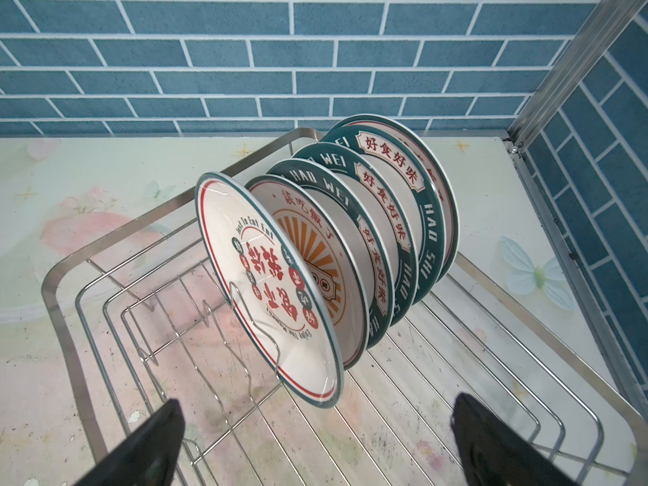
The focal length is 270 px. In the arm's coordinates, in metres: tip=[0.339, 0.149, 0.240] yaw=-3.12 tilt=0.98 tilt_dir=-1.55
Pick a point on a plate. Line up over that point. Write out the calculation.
Plate: at (277, 302)
Spot straight below the gripper: (312, 417)
Gap right in the image ≈ -0.029 m
Gap up in the image ≈ 0.080 m
Image right, in the arm's axes = (cos(yaw), sin(yaw)) = (cos(-3.12), sin(-3.12)) = (-1.000, -0.022)
Image up, in the arm's axes = (-sin(yaw), cos(yaw)) = (0.022, -1.000)
Move = gap right × image right + gap up × image up = -0.029 × (-1.000, -0.022) + 0.080 × (0.022, -1.000) = (0.031, -0.079) m
Goal = tip + move = (0.339, 0.149) + (0.031, -0.079) = (0.370, 0.070) m
Distance to move = √(0.031² + (-0.079)²) = 0.085 m
Already lined up (within 0.02 m)? 0.085 ≥ 0.02, so no
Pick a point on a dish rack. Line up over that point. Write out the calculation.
Dish rack: at (152, 338)
Spot straight below the gripper: (312, 417)
Gap right in the image ≈ -0.190 m
Gap up in the image ≈ 0.079 m
Image right, in the arm's axes = (cos(yaw), sin(yaw)) = (cos(-3.12), sin(-3.12)) = (-1.000, -0.022)
Image up, in the arm's axes = (-sin(yaw), cos(yaw)) = (0.022, -1.000)
Move = gap right × image right + gap up × image up = -0.190 × (-1.000, -0.022) + 0.079 × (0.022, -1.000) = (0.192, -0.075) m
Goal = tip + move = (0.339, 0.149) + (0.192, -0.075) = (0.531, 0.074) m
Distance to move = √(0.192² + (-0.075)²) = 0.206 m
Already lined up (within 0.02 m)? 0.206 ≥ 0.02, so no
